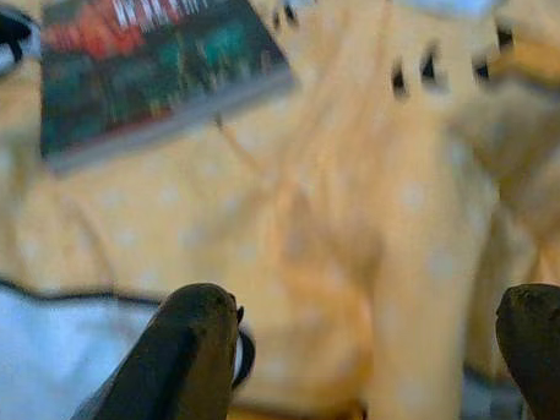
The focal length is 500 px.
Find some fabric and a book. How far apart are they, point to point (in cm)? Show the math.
Fabric: pixel (368, 213), depth ~ 20.1 cm
Book: pixel (156, 50), depth ~ 30.9 cm
Gap in the image plane ~ 16.7 cm
Depth gap = 30.9 - 20.1 = 10.8 cm
Straight-line distance = sqrt(gap in the image plane**2 + depth gap**2) = sqrt(16.7**2 + 10.8**2) = 19.9 cm
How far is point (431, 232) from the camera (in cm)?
18.4
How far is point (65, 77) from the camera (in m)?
0.311
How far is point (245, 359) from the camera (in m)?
0.230
